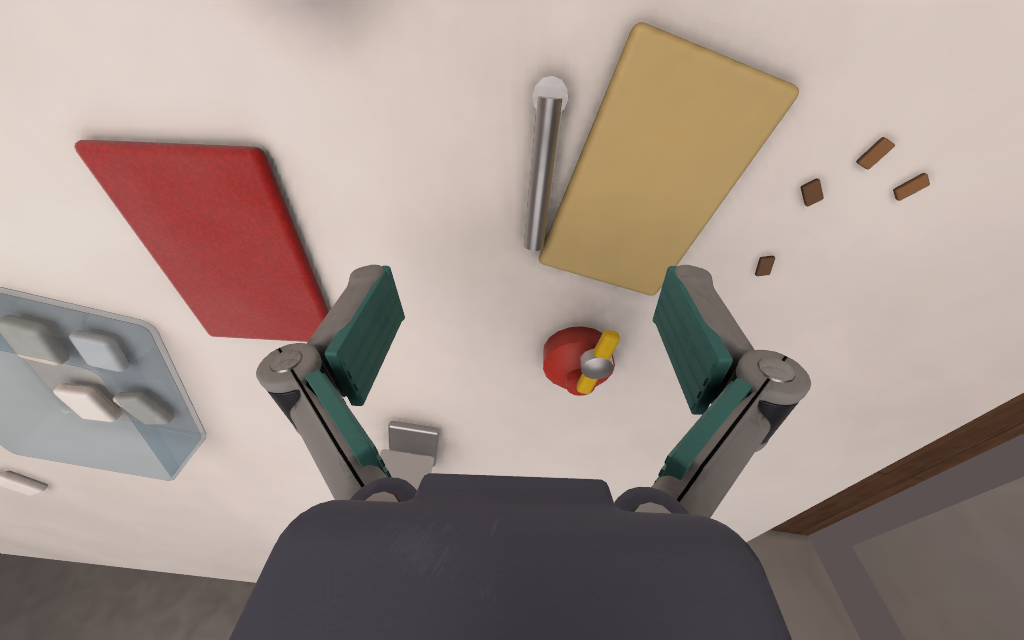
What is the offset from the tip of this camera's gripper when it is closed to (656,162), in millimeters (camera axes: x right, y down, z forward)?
(65, -66, 42)

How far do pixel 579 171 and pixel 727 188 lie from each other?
0.248ft

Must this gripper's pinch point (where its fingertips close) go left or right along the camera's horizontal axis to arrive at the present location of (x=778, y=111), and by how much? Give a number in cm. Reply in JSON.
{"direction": "right", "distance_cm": 11.3}

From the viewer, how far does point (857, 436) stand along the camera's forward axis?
0.331 metres

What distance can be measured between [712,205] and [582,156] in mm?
74

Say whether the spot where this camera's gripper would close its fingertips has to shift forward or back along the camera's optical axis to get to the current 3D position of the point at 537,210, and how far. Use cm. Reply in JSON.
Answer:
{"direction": "forward", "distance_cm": 5.8}

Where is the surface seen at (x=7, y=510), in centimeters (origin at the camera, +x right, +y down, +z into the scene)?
(-81.9, 30.9, 59.2)

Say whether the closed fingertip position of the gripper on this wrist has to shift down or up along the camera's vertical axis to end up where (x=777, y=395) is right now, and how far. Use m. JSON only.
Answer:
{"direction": "down", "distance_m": 0.028}

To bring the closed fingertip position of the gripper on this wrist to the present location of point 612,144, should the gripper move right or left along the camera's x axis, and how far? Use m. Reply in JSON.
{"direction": "right", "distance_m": 0.043}

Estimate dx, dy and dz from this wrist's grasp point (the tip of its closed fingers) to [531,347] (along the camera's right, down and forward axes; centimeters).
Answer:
(1.0, 3.2, 14.3)

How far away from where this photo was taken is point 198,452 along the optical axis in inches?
16.63

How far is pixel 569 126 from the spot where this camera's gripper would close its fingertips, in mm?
96

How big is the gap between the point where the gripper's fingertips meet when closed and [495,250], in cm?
9.6

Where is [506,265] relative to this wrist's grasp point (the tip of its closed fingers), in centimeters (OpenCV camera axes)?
(-0.9, -2.4, 9.6)

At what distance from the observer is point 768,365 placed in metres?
0.088

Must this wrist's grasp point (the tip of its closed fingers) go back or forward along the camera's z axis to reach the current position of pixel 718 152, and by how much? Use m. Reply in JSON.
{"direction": "forward", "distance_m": 0.038}

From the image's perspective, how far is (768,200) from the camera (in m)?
0.195

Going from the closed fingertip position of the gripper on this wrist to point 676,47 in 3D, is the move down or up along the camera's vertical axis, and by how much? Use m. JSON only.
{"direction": "up", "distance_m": 0.101}

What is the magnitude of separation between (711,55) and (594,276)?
11.5 cm

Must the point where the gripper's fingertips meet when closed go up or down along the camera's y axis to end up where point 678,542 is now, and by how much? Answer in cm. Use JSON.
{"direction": "down", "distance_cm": 4.1}
